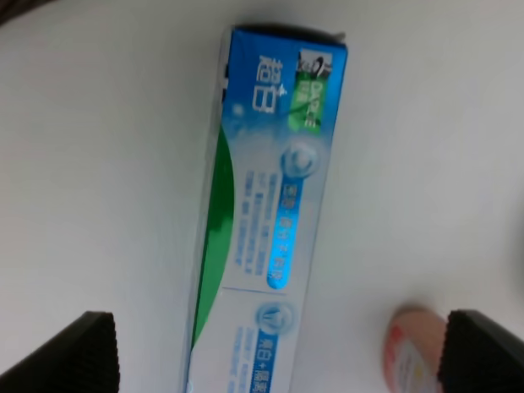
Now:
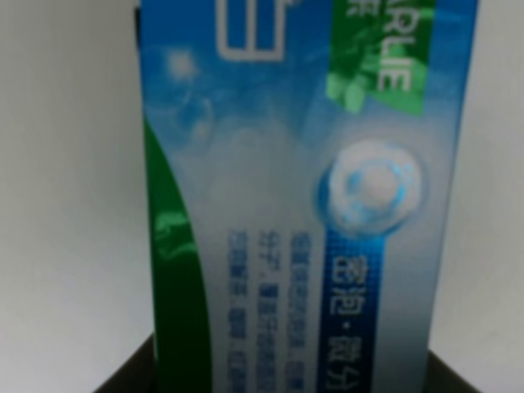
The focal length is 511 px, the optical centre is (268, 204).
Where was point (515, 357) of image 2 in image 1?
[352, 274]
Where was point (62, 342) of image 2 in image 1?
[98, 266]
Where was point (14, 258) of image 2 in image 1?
[77, 214]
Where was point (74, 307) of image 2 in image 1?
[108, 244]
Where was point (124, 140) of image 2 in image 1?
[144, 150]
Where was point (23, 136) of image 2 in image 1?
[90, 147]
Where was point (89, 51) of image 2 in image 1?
[130, 105]
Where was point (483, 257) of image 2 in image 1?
[330, 216]
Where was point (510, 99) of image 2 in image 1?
[337, 135]
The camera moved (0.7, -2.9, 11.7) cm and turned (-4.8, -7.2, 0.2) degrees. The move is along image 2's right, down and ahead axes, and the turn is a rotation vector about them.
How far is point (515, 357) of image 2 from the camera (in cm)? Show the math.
In image 1: (352, 274)
Lens distortion: small
With the camera's turn undone = (352, 274) rotated by (4.8, 7.2, -0.2) degrees = (419, 232)
Parallax in y = 232 − 357 = -125 px
Pixels from centre = 232 − 204 = 28 px
Depth = (focal length × move down − pixels from centre × move ahead) ÷ parallax = (511 × (-2.9) − 28 × 11.7) ÷ (-125) = (-1481.9 − 327.6) ÷ (-125) = -1809.5 ÷ (-125) = 14.5 cm
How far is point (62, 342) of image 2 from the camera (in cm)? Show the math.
In image 1: (98, 266)
Lens distortion: small
With the camera's turn undone = (98, 266) rotated by (4.8, 7.2, -0.2) degrees = (168, 222)
Parallax in y = 222 − 342 = -120 px
Pixels from centre = 222 − 204 = 18 px
Depth = (focal length × move down − pixels from centre × move ahead) ÷ parallax = (511 × (-2.9) − 18 × 11.7) ÷ (-120) = (-1481.9 − 210.6) ÷ (-120) = -1692.5 ÷ (-120) = 14.1 cm
